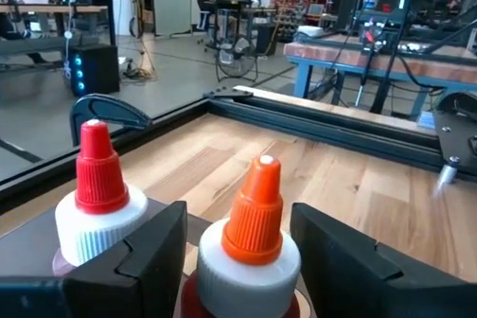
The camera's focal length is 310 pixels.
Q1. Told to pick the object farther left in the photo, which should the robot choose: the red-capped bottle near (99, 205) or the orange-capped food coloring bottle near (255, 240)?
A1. the red-capped bottle

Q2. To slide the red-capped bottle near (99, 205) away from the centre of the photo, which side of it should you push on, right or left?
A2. right

